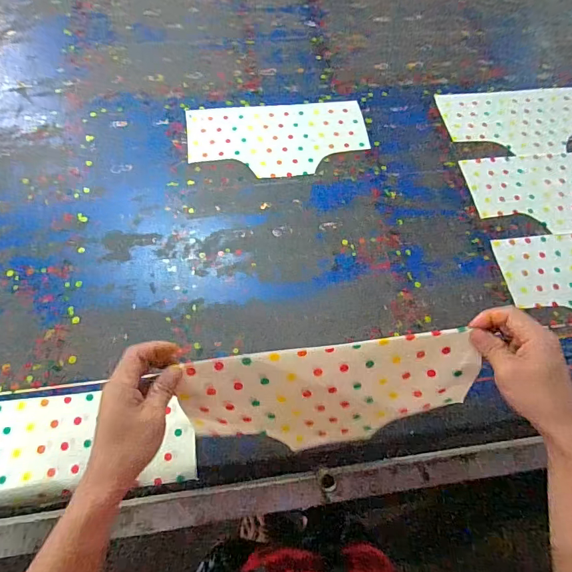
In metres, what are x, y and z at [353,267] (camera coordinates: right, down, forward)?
(0.106, -0.030, 0.614)

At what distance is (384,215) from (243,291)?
0.267 m

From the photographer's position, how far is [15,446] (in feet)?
1.592

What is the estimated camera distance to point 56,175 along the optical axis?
658 millimetres

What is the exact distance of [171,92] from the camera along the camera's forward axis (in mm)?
750

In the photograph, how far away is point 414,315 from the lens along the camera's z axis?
1.922 feet

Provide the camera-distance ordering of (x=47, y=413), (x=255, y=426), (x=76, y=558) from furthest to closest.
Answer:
1. (x=47, y=413)
2. (x=255, y=426)
3. (x=76, y=558)

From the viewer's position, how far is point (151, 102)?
737mm

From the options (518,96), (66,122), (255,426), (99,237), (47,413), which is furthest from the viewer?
(518,96)

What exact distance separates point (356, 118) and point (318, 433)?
57.0 cm

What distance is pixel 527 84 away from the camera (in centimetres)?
81.0

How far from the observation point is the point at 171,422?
504 mm

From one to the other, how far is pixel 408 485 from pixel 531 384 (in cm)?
23.1

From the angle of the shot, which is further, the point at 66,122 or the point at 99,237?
the point at 66,122

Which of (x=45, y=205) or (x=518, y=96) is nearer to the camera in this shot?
(x=45, y=205)

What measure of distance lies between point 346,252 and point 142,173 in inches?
14.58

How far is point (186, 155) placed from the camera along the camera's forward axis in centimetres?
68.9

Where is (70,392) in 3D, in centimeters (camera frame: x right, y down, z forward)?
(-28.2, 13.9, 51.5)

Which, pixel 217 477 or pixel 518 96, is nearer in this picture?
pixel 217 477

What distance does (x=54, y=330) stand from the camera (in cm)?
54.4

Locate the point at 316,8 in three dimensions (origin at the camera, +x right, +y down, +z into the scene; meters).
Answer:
(0.069, -0.622, 0.880)

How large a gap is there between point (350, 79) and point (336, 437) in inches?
26.56

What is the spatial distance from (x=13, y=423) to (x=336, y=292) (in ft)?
1.512
